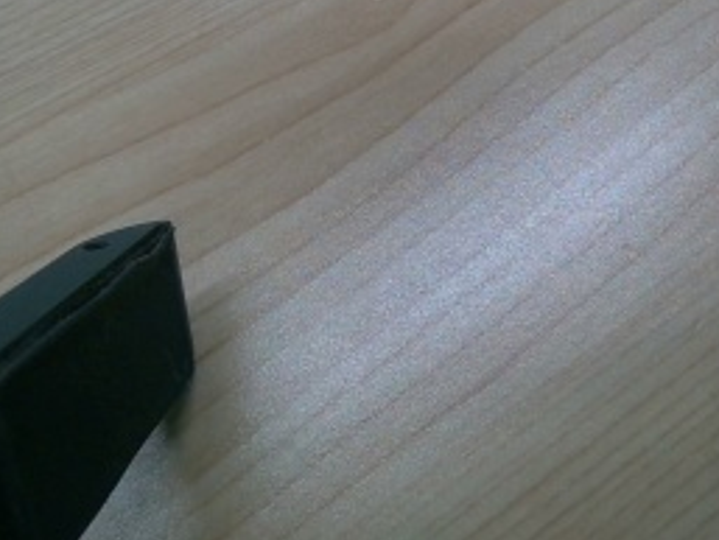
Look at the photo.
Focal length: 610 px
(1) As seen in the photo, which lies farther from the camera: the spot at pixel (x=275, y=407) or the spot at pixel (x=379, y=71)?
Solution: spot at pixel (x=379, y=71)
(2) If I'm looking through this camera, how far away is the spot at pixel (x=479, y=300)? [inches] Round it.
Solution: 4
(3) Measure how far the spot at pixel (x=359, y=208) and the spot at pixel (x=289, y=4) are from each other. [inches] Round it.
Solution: 2
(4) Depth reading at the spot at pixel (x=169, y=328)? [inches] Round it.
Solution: 3
